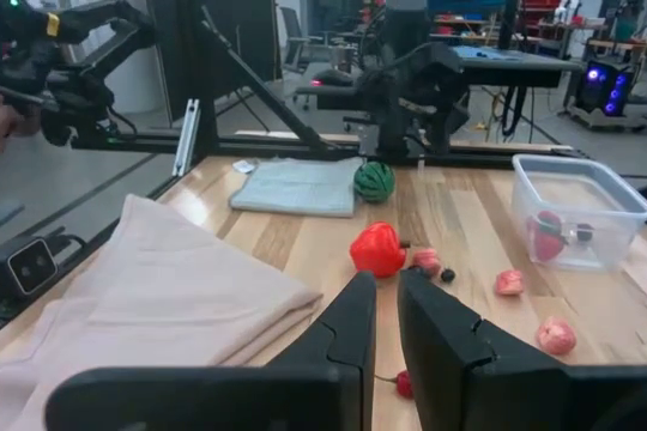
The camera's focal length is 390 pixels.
Question: The cloth at (175,303): still ahead of the fingertips after they advance 40 centimetres in the direction they face? (yes/no)
Answer: No.

Question: In image terms, is the cloth at (175,303) left of the end effector? (yes/no)
Answer: Yes.

